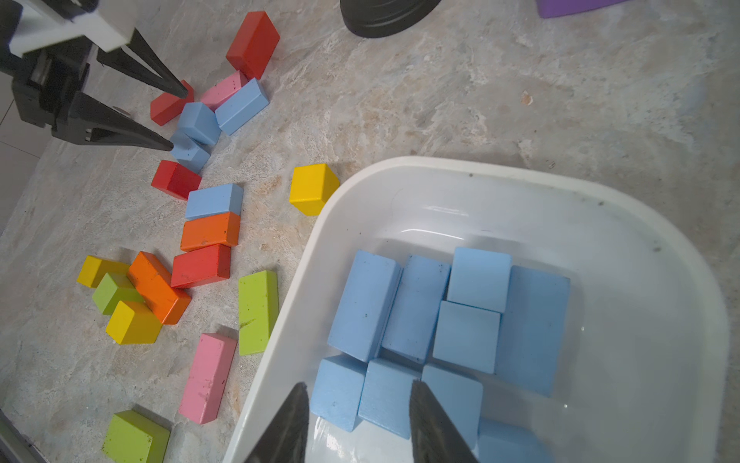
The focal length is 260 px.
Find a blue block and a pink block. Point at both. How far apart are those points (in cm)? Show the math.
Blue block: at (371, 286), depth: about 16.6 cm
Pink block: at (199, 406), depth: about 21.2 cm
Difference in the image plane: about 17.0 cm
Depth difference = 21.2 - 16.6 = 4.6 cm
Straight-line distance = sqrt(difference in the image plane^2 + depth difference^2) = sqrt(17.0^2 + 4.6^2) = 17.6 cm
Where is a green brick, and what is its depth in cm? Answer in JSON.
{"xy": [258, 286], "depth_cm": 22.1}
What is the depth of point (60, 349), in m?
0.321
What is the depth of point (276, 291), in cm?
22.7
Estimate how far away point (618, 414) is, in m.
0.126
